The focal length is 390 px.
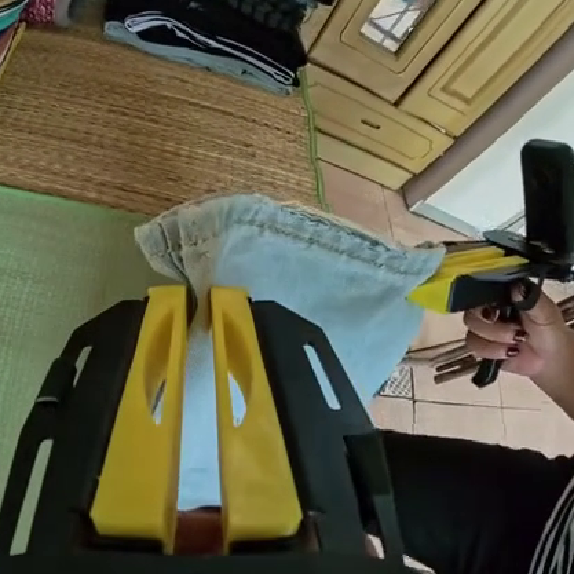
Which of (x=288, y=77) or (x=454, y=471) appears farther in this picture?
(x=288, y=77)

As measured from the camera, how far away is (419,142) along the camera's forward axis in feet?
6.963

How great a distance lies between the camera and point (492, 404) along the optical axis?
2117mm

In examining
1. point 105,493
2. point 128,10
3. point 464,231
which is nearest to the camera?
point 105,493

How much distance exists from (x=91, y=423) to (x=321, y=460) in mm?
49

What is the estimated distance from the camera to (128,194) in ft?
2.121

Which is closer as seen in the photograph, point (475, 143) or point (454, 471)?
point (454, 471)

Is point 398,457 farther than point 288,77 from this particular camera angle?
No

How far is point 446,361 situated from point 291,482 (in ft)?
6.237

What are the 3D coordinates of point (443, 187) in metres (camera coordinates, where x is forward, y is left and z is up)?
(2.297, -0.984, 0.603)

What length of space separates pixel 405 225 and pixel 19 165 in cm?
224.8

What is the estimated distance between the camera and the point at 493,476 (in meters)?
0.599

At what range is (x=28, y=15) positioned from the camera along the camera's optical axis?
676 millimetres

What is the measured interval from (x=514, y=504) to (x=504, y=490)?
31 mm

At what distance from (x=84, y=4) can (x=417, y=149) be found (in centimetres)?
190.2

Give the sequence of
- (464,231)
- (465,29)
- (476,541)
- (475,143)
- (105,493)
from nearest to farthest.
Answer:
(105,493) < (476,541) < (465,29) < (475,143) < (464,231)

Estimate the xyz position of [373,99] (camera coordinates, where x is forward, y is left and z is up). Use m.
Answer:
(1.844, -0.471, 0.935)

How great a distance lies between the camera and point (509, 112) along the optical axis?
1.836 m

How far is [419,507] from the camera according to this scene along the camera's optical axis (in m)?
0.571

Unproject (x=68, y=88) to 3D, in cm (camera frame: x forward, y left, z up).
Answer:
(69.0, 45.4, 44.8)

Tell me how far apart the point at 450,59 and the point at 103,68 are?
62.26 inches

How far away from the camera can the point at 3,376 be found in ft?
1.387

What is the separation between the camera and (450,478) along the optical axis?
0.600 meters
